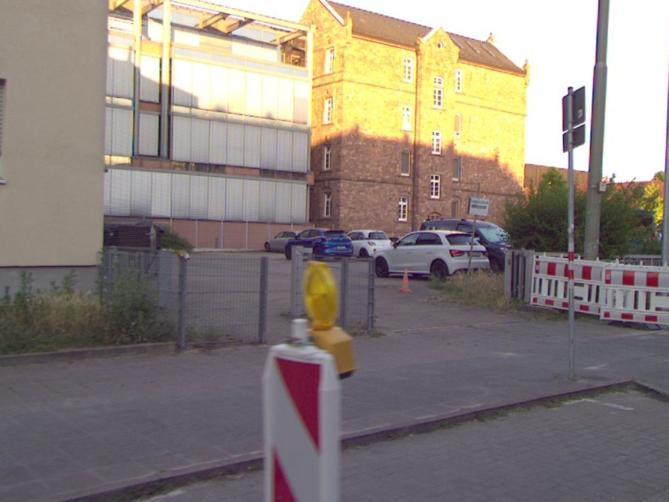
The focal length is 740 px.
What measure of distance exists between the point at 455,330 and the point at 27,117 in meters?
6.95

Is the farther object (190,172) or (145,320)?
(190,172)

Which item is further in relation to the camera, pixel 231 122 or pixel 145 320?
pixel 231 122

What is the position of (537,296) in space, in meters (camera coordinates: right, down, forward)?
(4.14, 0.90, 15.12)

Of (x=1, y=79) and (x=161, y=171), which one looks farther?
(x=161, y=171)

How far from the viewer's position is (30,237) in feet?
34.4

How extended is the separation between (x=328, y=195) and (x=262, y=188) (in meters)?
8.46

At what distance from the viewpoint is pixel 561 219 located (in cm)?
1770

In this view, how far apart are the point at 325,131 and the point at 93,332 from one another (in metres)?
53.7

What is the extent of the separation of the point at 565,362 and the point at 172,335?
4731mm

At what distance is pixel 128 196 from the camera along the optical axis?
48.6 m

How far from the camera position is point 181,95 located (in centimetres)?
5068

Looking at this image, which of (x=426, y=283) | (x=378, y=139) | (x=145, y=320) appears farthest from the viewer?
(x=378, y=139)

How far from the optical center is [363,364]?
27.2 ft

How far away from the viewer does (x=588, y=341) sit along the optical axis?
10734 millimetres

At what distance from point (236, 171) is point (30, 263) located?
43383 mm

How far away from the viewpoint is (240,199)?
53.5m

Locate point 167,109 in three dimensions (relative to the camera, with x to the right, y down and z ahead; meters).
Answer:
(-11.40, -9.30, 50.48)

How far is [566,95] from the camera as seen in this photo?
28.4 ft

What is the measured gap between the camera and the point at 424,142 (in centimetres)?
6363

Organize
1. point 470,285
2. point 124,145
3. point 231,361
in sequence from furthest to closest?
point 124,145 → point 470,285 → point 231,361

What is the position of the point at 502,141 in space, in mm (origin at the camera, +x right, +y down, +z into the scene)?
(15902, -9986, 70311)

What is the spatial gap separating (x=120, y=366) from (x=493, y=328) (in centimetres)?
640
